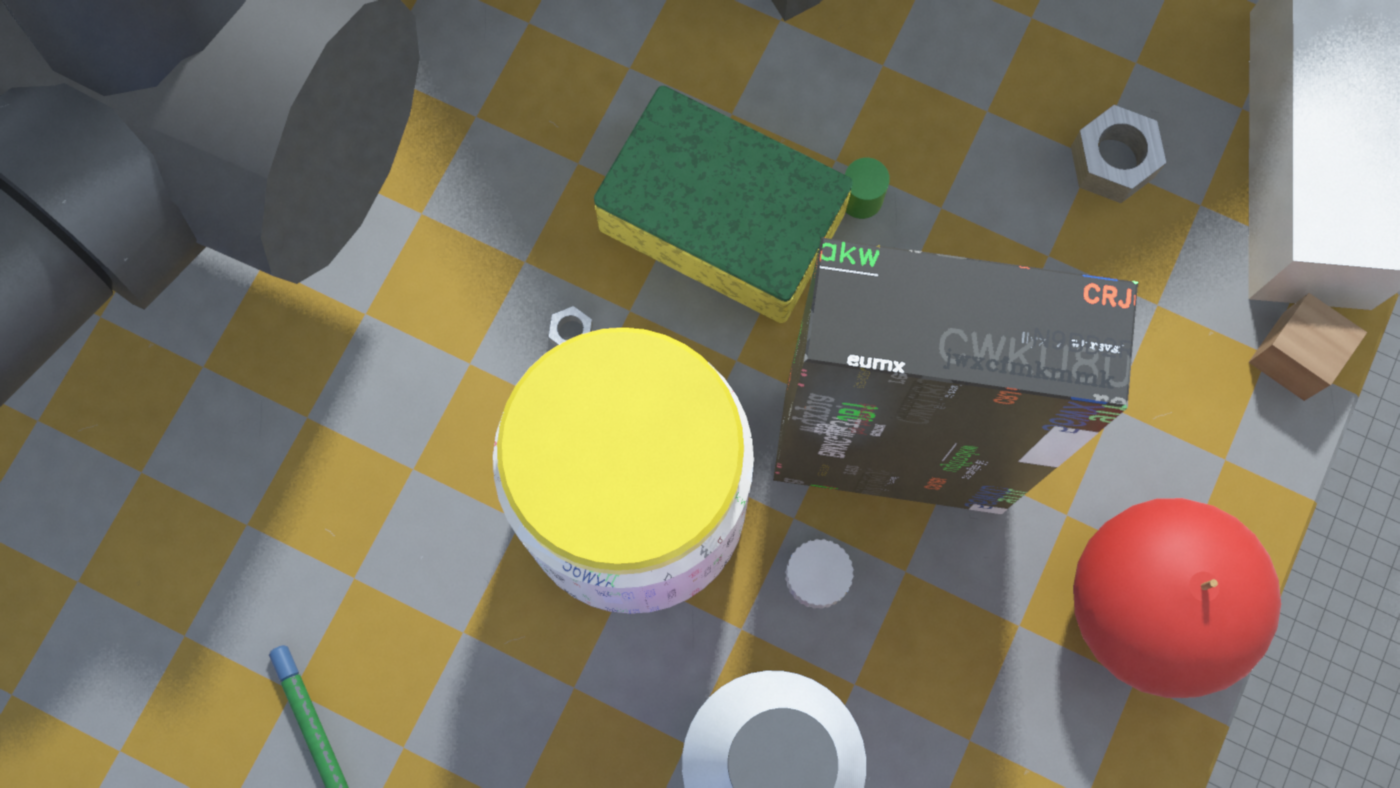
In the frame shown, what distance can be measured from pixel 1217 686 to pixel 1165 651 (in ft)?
0.09

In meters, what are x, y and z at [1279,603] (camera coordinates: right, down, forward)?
(0.207, 0.075, 0.543)

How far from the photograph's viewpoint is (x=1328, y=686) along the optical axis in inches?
46.82

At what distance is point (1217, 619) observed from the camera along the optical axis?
52.6 centimetres

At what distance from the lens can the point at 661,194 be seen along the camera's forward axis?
0.60m

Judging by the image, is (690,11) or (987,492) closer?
(987,492)

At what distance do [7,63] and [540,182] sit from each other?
0.22m

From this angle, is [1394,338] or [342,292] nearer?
[342,292]

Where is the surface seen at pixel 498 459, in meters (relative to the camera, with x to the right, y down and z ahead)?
(-0.066, 0.021, 0.495)

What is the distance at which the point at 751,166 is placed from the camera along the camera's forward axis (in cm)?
59.8

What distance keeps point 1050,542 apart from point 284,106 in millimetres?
332

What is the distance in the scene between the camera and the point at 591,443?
49.5cm

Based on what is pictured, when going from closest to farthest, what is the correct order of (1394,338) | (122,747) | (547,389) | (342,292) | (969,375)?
(969,375) < (547,389) < (122,747) < (342,292) < (1394,338)

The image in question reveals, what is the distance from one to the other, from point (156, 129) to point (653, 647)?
0.863ft

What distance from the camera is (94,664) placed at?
0.59 m

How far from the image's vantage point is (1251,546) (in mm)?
539

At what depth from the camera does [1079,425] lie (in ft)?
1.48

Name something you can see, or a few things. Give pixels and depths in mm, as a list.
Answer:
- jar (625, 468): 493 mm
- cap (866, 187): 611 mm
